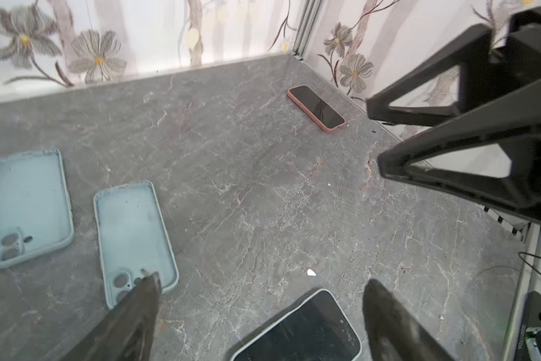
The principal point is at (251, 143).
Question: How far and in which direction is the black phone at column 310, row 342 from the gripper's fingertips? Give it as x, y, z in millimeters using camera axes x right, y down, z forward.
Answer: (56, 162, 198)

